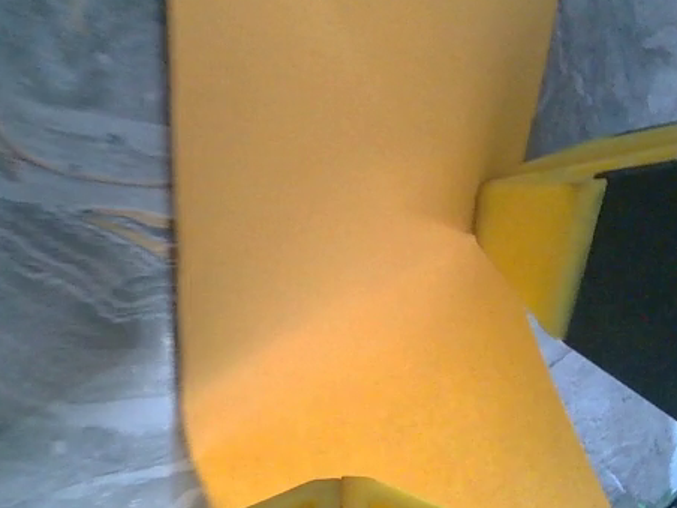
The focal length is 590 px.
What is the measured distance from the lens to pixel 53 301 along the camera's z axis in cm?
8.6

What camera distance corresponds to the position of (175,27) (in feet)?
0.28

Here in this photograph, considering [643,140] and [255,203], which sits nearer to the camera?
[255,203]

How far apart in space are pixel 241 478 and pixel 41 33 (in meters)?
0.09

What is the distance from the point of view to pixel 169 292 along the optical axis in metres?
0.10

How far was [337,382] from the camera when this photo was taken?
0.428 feet

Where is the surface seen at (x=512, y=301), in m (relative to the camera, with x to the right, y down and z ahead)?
(0.047, 0.013, 0.160)

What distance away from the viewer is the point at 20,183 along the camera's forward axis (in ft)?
0.26

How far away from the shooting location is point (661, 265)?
110 millimetres

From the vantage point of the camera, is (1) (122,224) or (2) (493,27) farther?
(2) (493,27)

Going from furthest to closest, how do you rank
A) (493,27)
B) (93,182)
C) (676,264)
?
(493,27)
(676,264)
(93,182)

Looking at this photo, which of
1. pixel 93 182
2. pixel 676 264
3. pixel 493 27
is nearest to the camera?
pixel 93 182

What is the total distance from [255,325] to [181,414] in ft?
0.07

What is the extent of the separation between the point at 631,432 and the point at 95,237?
30.4 centimetres

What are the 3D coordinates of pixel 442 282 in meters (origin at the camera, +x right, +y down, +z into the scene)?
(0.026, 0.007, 0.146)

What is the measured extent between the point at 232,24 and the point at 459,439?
0.11 metres

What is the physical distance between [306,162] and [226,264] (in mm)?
23

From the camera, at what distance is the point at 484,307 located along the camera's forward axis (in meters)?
0.15

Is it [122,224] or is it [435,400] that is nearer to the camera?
[122,224]

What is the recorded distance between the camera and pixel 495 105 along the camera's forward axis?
5.48 inches

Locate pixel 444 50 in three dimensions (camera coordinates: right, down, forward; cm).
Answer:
(2.2, -4.1, 12.3)

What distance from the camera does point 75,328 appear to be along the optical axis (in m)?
0.09

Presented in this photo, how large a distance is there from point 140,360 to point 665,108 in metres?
0.19
